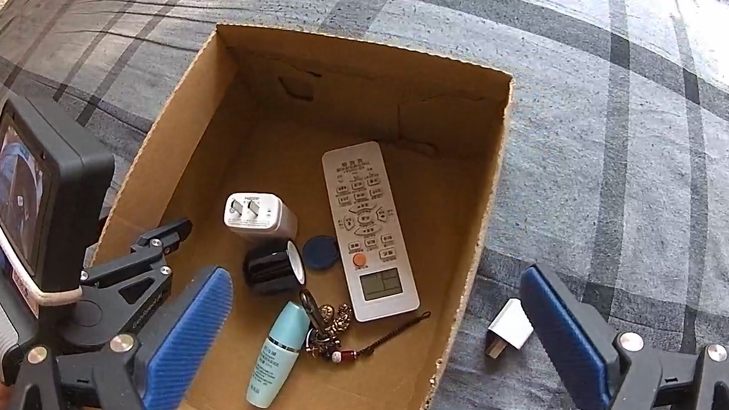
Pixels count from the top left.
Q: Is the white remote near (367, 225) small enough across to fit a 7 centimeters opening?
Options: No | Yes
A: Yes
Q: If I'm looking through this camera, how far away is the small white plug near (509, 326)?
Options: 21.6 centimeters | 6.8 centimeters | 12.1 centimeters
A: 21.6 centimeters
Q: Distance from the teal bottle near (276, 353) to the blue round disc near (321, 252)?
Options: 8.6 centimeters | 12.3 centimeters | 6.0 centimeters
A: 8.6 centimeters
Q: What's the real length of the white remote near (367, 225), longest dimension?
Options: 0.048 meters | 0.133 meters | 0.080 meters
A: 0.133 meters
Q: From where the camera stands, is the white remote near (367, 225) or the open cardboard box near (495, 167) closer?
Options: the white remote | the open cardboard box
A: the open cardboard box
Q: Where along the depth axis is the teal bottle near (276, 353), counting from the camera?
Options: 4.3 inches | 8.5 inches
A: 8.5 inches
